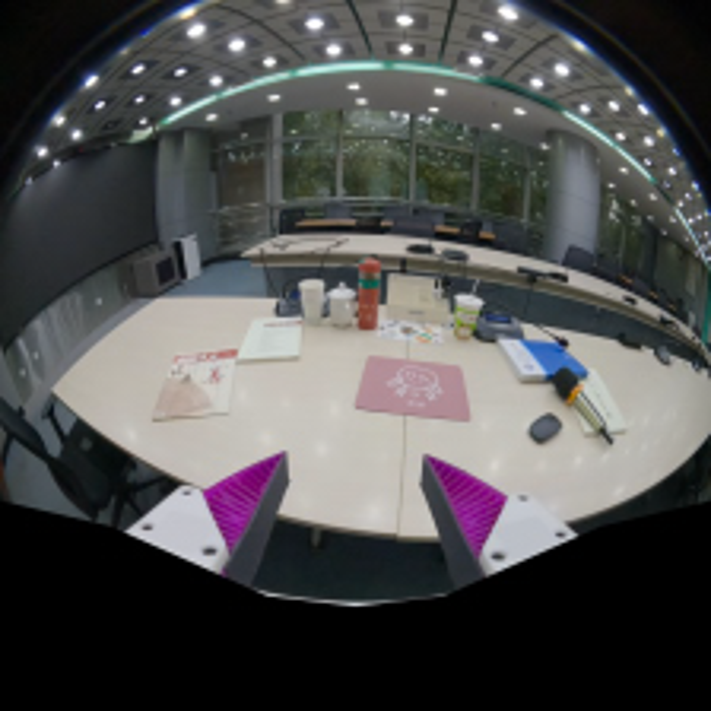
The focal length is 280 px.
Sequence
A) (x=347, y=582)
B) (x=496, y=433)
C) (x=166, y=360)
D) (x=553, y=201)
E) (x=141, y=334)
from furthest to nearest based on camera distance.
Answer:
1. (x=553, y=201)
2. (x=141, y=334)
3. (x=347, y=582)
4. (x=166, y=360)
5. (x=496, y=433)

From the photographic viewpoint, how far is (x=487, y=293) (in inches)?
120.52

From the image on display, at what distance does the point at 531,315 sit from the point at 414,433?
123.87 inches

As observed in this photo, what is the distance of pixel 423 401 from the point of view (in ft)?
2.02

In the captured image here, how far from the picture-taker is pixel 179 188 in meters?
3.37

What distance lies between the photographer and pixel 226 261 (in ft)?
15.19

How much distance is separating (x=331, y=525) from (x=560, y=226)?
4585 mm

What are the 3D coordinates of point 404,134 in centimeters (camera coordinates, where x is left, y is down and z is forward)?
(-91.8, -414.5, 393.6)

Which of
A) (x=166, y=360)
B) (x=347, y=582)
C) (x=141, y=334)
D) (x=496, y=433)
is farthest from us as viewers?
(x=141, y=334)

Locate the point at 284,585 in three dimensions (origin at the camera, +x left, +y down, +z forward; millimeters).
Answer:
(286, 918, 774)

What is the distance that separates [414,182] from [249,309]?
16.157 ft

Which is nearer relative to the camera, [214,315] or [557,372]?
[557,372]

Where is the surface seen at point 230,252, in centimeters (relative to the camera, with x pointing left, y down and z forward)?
(259.3, -210.7, 503.8)

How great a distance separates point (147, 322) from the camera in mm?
969

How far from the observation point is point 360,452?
1.623 ft

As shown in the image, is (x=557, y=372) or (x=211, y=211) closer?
(x=557, y=372)

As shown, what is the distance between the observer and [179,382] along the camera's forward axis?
638 mm

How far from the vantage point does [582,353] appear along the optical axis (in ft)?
2.64

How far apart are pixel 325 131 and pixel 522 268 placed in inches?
180.87

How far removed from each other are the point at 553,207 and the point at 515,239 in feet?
4.07

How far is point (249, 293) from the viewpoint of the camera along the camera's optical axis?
10.245ft

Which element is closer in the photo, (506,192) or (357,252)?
(357,252)

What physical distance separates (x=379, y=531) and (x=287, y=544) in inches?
33.93
